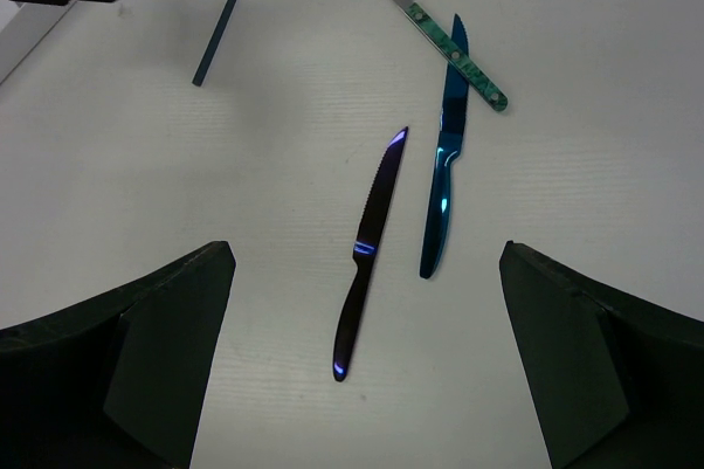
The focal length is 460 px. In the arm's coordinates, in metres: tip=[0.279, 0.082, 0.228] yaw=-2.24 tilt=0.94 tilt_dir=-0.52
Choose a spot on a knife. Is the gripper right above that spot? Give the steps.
Knife: pixel (381, 192)
Where the gripper would land: (425, 232)
Offset right in the picture ≈ -0.036 m
Offset up in the picture ≈ 0.033 m
Picture right, in the arm's axes = (cos(yaw), sin(yaw)) = (cos(-2.24), sin(-2.24)) = (-0.620, -0.784)
Picture up, in the arm's axes = (-sin(yaw), cos(yaw)) = (0.784, -0.620)
Move = offset right * picture right + offset up * picture up = -0.036 * (-0.620, -0.784) + 0.033 * (0.784, -0.620) = (0.048, 0.008) m
Target = tip + move = (0.279, 0.082) + (0.048, 0.008) = (0.327, 0.090) m
Length of the move = sqrt(0.048^2 + 0.008^2) = 0.049 m
Lined up (within 0.02 m)? 0.049 >= 0.02, so no
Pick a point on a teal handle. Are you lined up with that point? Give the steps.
Teal handle: pixel (446, 46)
Where the gripper would land: (425, 232)
Offset right in the picture ≈ 0.019 m
Offset up in the picture ≈ 0.149 m
Picture right, in the arm's axes = (cos(yaw), sin(yaw)) = (cos(-2.24), sin(-2.24)) = (-0.620, -0.784)
Picture up, in the arm's axes = (-sin(yaw), cos(yaw)) = (0.784, -0.620)
Move = offset right * picture right + offset up * picture up = 0.019 * (-0.620, -0.784) + 0.149 * (0.784, -0.620) = (0.105, -0.107) m
Target = tip + move = (0.279, 0.082) + (0.105, -0.107) = (0.384, -0.025) m
Length of the move = sqrt(0.105^2 + (-0.107)^2) = 0.150 m
Lined up (within 0.02 m)? 0.150 >= 0.02, so no
